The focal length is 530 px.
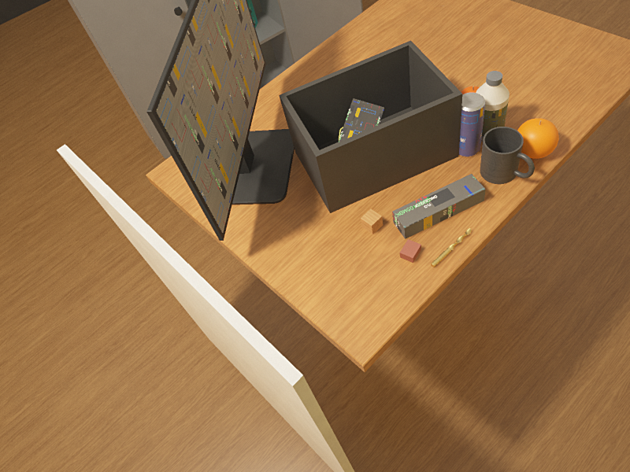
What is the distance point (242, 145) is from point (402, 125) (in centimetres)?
33.9

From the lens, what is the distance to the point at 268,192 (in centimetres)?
115.1

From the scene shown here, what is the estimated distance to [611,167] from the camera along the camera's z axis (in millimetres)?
1949

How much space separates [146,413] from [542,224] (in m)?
1.480

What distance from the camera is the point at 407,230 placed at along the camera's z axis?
3.324 feet

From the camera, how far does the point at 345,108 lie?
1162mm

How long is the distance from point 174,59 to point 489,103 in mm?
609

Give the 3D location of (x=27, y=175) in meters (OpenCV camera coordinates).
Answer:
(-1.352, -0.283, 2.503)

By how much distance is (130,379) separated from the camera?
5.902 ft

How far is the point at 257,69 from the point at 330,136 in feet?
0.756

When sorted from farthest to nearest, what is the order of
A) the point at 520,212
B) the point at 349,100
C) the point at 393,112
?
the point at 520,212 → the point at 393,112 → the point at 349,100

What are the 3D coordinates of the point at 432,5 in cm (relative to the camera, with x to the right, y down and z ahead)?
(32.1, -62.7, 145.1)

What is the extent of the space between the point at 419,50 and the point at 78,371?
1.543 m

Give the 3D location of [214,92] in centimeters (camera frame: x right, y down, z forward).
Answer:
(-18.3, -26.2, 97.0)

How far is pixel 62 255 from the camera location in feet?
7.140

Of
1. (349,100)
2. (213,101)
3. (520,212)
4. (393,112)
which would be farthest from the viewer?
(520,212)

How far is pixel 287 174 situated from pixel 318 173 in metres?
0.168

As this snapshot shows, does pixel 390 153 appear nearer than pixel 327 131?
Yes

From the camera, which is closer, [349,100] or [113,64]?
[349,100]

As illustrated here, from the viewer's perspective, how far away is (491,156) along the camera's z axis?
3.337 feet

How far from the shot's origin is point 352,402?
5.325 feet

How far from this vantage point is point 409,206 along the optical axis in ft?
3.372
